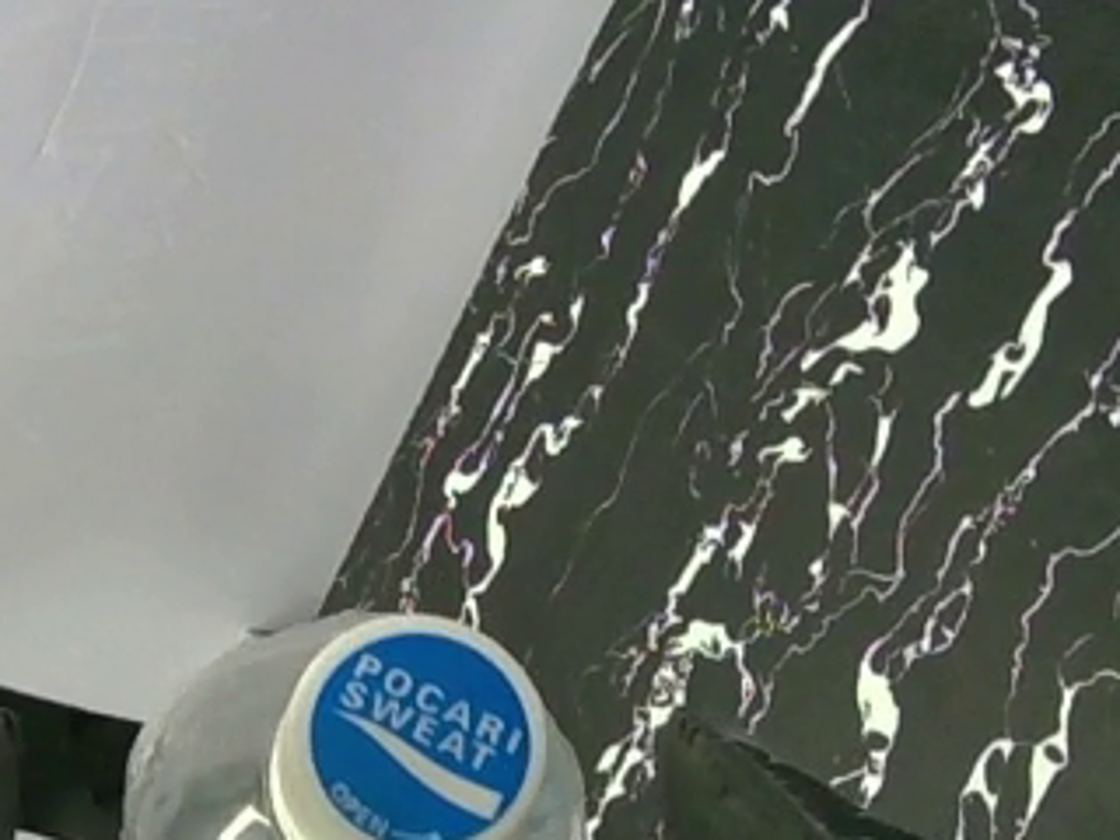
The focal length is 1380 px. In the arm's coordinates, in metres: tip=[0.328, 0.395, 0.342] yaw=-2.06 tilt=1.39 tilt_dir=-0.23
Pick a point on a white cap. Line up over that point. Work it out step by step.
White cap: at (407, 747)
Where the gripper would land: (348, 746)
Gap right in the picture ~ 0.002 m
Gap up in the picture ~ 0.000 m
Picture right, in the arm's axes = (cos(yaw), sin(yaw)) = (cos(-2.06), sin(-2.06)) = (-0.470, -0.883)
Picture up, in the arm's axes = (-sin(yaw), cos(yaw)) = (0.883, -0.470)
Move = gap right * picture right + gap up * picture up = 0.002 * (-0.470, -0.883) + 0.000 * (0.883, -0.470) = (-0.001, -0.002) m
New position = tip + move = (0.328, 0.395) + (-0.001, -0.002) = (0.327, 0.393) m
Length of the move = sqrt((-0.001)**2 + (-0.002)**2) = 0.002 m
Lined up to begin with (within 0.02 m)? 0.002 < 0.02, so yes
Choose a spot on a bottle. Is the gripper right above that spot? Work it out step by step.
Bottle: at (355, 799)
Where the gripper would land: (348, 746)
Gap right in the picture ~ 0.000 m
Gap up in the picture ~ -0.006 m
Picture right, in the arm's axes = (cos(yaw), sin(yaw)) = (cos(-2.06), sin(-2.06)) = (-0.470, -0.883)
Picture up, in the arm's axes = (-sin(yaw), cos(yaw)) = (0.883, -0.470)
Move = gap right * picture right + gap up * picture up = 0.000 * (-0.470, -0.883) + (-0.006) * (0.883, -0.470) = (-0.005, 0.003) m
New position = tip + move = (0.328, 0.395) + (-0.005, 0.003) = (0.323, 0.398) m
Length of the move = sqrt((-0.005)**2 + 0.003**2) = 0.006 m
Lined up (within 0.02 m)? 0.006 < 0.02, so yes
